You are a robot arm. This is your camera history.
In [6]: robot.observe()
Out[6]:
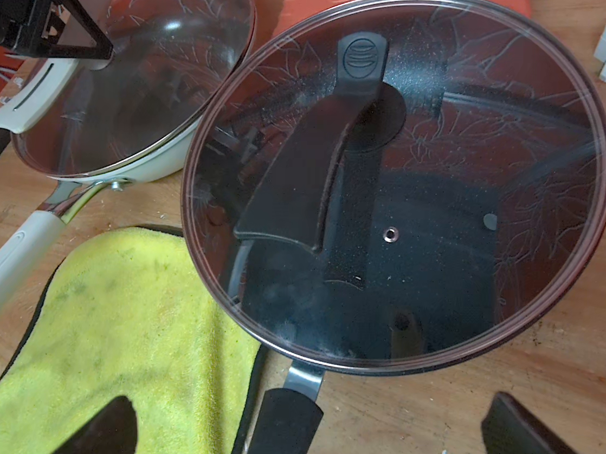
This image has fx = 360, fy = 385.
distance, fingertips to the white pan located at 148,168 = 331 millimetres.
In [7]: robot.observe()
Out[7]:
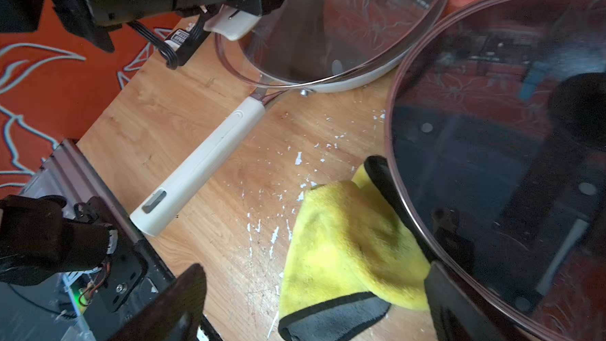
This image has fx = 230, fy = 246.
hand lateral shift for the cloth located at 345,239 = Right 24 millimetres.
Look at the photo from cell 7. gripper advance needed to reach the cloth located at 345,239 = 86 millimetres.
